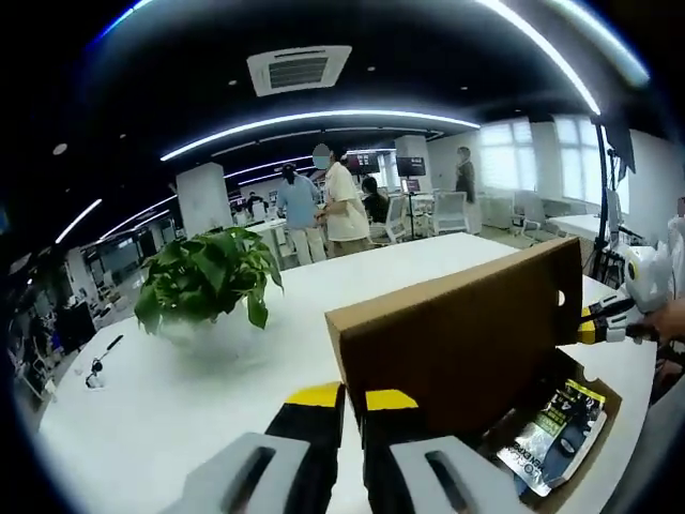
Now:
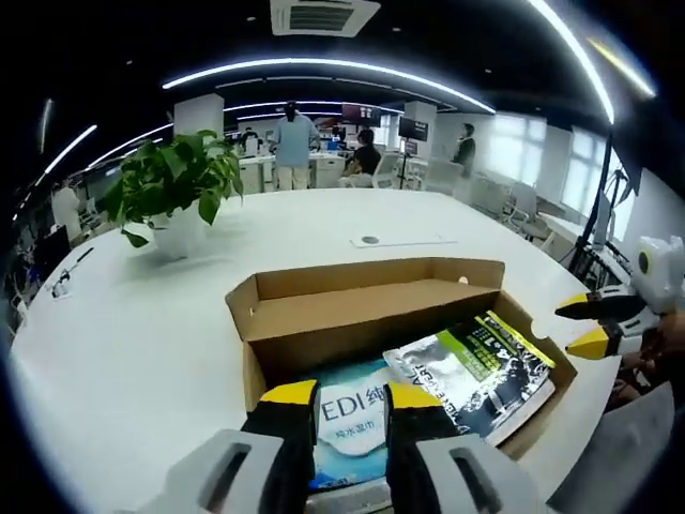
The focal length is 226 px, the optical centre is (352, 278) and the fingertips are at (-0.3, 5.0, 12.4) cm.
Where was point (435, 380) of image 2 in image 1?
[522, 447]
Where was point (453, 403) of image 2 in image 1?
[538, 459]
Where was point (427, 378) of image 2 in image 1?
[516, 448]
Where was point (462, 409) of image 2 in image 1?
[544, 461]
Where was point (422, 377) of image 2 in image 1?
[513, 449]
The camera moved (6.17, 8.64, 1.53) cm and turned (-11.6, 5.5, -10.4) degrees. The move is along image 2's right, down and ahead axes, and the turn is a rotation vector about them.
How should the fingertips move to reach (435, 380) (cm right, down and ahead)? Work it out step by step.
Same point in image 1: (522, 447)
Lens distortion: too large to triangulate
Depth ≈ 17.1 cm
Right of the camera ≈ 7.1 cm
Down from the camera ≈ 8.7 cm
Offset = (right, down, depth) − fingertips = (7.1, 8.7, 17.1) − (-0.3, 5.0, 12.4) = (7.4, 3.7, 4.7) cm
Would closing now pinch that exact spot? no
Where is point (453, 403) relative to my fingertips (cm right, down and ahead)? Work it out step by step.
Same point in image 1: (538, 459)
Lens distortion: too large to triangulate
Depth ≈ 15.0 cm
Right of the camera ≈ 8.1 cm
Down from the camera ≈ 10.1 cm
Offset = (right, down, depth) − fingertips = (8.1, 10.1, 15.0) − (-0.3, 5.0, 12.4) = (8.4, 5.1, 2.6) cm
Would closing now pinch that exact spot? no
